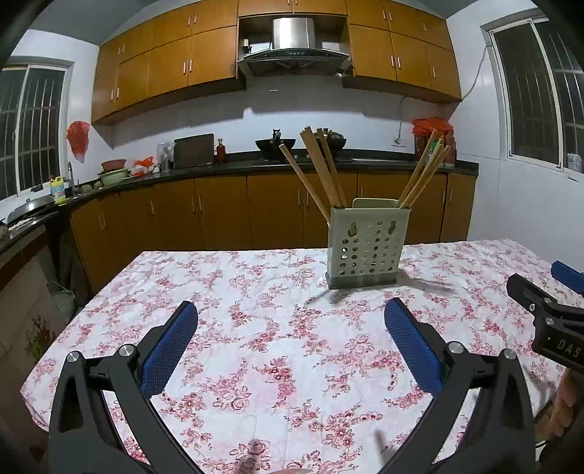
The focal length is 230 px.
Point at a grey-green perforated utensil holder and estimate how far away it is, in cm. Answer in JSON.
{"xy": [365, 234], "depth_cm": 34.1}
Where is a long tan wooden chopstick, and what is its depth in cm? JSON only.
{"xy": [341, 198], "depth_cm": 31.8}
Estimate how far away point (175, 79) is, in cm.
132.7
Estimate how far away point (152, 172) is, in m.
1.84
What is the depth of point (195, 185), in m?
1.47
